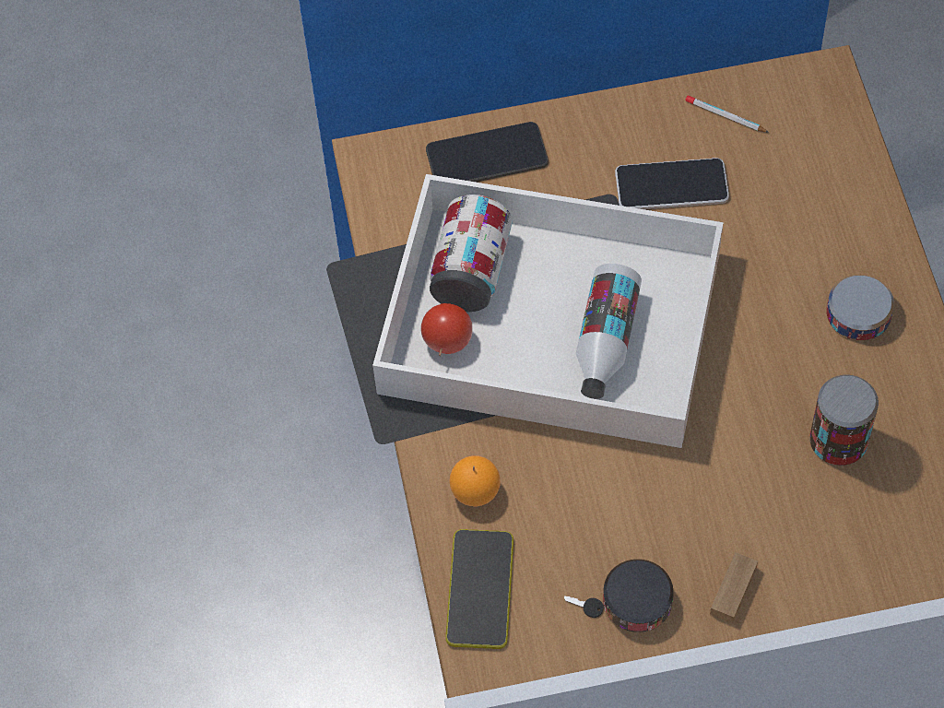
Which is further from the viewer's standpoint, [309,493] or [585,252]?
[309,493]

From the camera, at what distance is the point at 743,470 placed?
276.4cm

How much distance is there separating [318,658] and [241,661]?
12.0 centimetres

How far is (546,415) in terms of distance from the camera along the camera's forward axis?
278.6cm

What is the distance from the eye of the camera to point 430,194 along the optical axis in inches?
115.45

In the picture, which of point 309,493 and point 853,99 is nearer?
point 853,99

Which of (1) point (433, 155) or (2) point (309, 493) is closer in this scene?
(1) point (433, 155)

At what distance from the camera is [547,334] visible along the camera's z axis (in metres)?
2.870

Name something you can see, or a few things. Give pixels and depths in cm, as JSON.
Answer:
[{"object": "phone", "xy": [479, 589], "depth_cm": 268.5}, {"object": "key", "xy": [588, 606], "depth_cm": 267.4}]

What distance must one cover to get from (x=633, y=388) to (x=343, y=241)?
2.655 ft

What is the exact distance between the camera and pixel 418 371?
2.765m

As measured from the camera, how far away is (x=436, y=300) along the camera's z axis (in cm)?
287.4

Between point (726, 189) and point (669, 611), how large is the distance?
629mm

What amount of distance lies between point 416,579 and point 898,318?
0.975 m

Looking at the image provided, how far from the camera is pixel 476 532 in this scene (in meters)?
2.724

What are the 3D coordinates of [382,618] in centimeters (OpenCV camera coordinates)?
(-14.2, 41.6, 344.2)

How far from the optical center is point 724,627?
2.658 meters

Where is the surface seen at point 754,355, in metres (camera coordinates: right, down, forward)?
(0.368, 0.002, 2.847)
